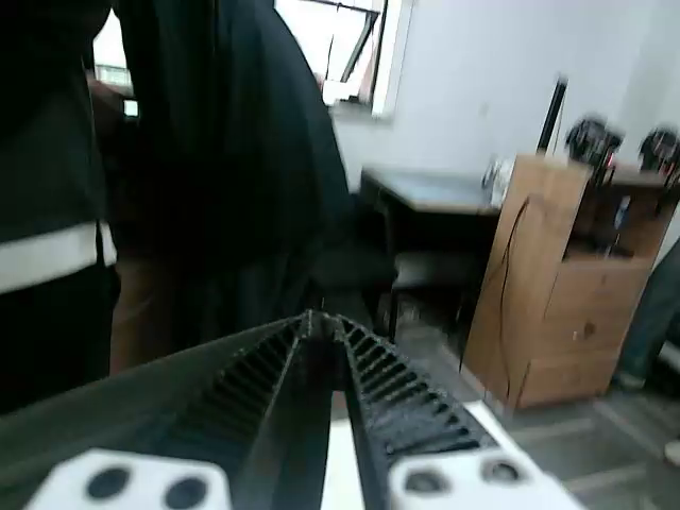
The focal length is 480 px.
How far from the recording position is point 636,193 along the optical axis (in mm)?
1917

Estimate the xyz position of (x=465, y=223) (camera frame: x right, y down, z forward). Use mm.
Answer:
(564, -155, 2342)

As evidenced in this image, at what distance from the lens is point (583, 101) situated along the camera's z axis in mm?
2752

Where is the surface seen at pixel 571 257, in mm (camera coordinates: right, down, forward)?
(812, 8, 1770)

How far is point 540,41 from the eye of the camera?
2558mm

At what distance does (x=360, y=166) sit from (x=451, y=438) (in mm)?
2513

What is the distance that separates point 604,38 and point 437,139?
107.6cm

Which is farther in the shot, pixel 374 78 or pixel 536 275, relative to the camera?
pixel 374 78

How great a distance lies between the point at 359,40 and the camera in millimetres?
1911

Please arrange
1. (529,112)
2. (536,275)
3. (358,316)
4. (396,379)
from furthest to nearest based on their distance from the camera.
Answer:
(529,112)
(358,316)
(536,275)
(396,379)

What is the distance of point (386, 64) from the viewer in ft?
7.800

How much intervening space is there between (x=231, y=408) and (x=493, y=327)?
2.013m

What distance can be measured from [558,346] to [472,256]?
69.7 cm

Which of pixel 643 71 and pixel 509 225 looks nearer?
pixel 509 225

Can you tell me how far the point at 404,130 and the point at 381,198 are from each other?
0.504 m

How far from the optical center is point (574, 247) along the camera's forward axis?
1.890 metres

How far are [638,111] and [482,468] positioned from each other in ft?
10.613

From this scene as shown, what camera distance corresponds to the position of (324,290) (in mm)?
1989

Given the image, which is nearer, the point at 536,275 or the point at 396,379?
the point at 396,379

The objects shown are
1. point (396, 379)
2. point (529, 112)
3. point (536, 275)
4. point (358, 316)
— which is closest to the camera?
point (396, 379)

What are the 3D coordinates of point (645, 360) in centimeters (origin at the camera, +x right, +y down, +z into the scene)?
(127.9, 45.7, 208.5)

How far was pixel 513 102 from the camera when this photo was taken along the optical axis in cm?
265.2

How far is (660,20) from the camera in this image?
259.4cm
